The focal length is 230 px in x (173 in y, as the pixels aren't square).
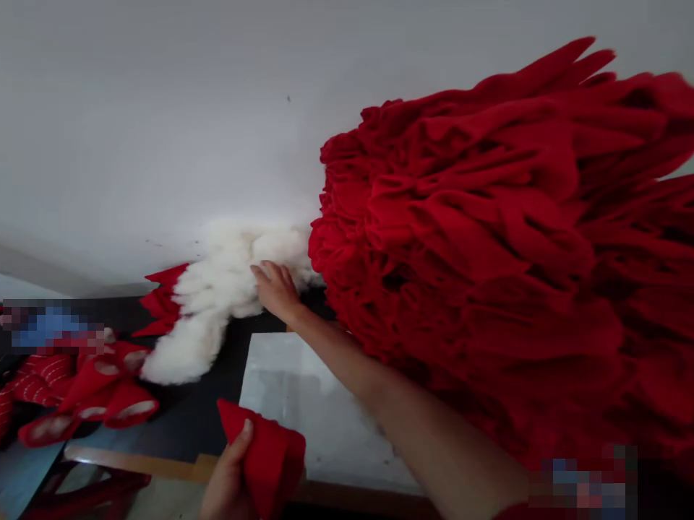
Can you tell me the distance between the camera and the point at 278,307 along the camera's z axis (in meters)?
0.360

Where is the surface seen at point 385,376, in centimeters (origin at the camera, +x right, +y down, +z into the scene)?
(3.9, 17.1, 27.4)

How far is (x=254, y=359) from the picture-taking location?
0.483 metres

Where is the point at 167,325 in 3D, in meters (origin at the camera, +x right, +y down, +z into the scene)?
(-0.451, 0.225, 0.489)

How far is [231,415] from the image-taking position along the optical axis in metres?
0.290

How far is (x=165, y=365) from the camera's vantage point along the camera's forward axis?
40.5cm

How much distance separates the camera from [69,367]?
42.5 cm

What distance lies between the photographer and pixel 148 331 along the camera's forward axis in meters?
0.501

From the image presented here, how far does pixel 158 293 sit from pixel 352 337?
0.548m

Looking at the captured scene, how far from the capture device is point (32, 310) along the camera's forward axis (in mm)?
542

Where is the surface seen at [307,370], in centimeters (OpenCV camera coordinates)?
(-8.3, 30.4, 46.9)

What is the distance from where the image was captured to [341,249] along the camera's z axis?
303mm

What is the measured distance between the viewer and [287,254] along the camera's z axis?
48.5 cm
